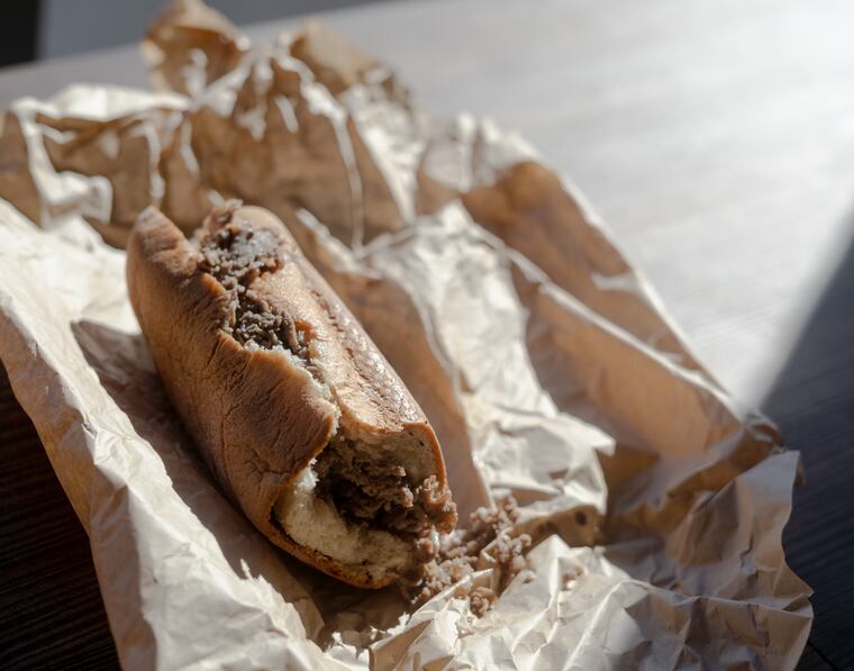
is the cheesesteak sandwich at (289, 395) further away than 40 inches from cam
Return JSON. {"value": false}
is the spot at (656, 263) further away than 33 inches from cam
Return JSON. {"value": false}
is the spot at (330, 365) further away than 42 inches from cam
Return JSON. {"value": false}
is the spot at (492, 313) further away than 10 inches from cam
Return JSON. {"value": true}
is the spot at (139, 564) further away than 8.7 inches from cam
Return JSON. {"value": true}
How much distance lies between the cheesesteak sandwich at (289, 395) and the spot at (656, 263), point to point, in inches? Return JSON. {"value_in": 10.0}
